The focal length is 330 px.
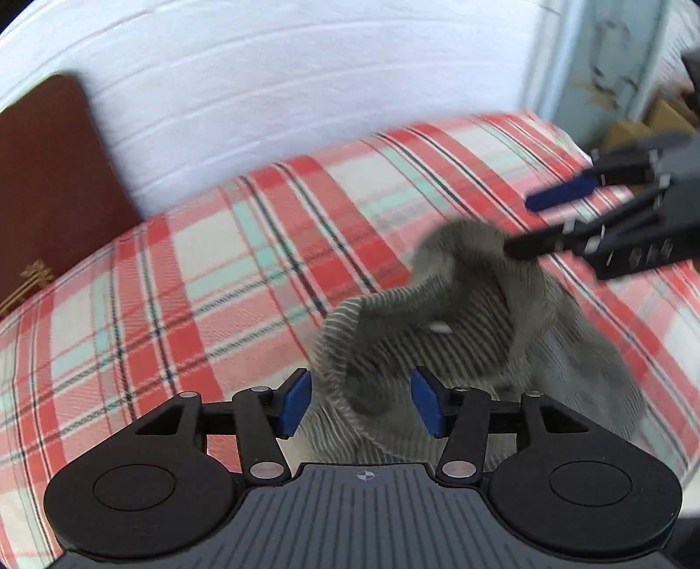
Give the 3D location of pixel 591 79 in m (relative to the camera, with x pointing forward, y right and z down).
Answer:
(0.595, 0.650, -0.608)

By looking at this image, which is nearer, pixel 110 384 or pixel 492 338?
pixel 492 338

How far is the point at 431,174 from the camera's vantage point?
1.250 ft

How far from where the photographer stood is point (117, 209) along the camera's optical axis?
0.330 meters

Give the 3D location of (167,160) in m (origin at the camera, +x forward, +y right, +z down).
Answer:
(0.344, -0.253, -0.175)

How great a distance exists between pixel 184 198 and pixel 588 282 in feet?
1.712

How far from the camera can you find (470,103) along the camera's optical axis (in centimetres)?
52.5

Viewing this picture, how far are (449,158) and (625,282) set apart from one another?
0.282m

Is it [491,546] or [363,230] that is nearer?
[491,546]

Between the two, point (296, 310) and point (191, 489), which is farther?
point (296, 310)

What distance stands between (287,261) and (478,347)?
0.198 metres

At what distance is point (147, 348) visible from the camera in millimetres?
256

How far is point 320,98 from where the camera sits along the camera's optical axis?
1.291 ft

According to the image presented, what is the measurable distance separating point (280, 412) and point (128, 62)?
0.398 meters

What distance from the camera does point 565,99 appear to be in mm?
616

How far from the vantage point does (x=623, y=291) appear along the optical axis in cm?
29.6

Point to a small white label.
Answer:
[438, 326]

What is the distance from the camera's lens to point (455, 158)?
1.318ft
